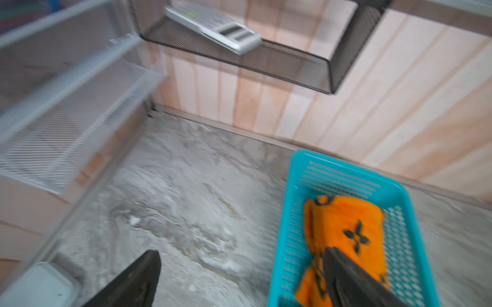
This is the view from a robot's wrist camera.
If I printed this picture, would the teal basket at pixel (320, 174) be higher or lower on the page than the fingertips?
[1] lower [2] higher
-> 2
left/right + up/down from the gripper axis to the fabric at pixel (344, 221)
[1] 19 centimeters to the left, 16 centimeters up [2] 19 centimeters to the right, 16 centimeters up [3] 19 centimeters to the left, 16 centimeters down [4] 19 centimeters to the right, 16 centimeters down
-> 4
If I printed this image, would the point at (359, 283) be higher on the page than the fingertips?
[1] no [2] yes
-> 1
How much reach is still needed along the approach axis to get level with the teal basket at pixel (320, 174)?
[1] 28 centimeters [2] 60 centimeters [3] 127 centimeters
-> 1
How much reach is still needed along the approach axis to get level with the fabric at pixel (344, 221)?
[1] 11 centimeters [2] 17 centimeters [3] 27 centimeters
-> 2
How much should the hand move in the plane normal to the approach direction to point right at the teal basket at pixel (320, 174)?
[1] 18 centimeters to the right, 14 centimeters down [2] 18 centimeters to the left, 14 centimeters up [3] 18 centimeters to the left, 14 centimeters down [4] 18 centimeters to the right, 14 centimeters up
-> 1
